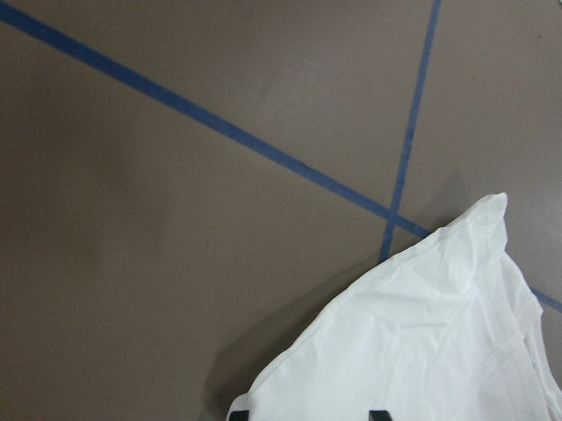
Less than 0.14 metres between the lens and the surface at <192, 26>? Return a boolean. false
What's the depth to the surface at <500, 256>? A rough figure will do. 0.41 metres
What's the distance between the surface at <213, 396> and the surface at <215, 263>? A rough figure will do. 0.08 metres
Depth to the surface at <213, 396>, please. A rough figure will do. 0.25 metres
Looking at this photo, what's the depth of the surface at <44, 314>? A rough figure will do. 0.21 metres
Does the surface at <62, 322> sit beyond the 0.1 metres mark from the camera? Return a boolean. true
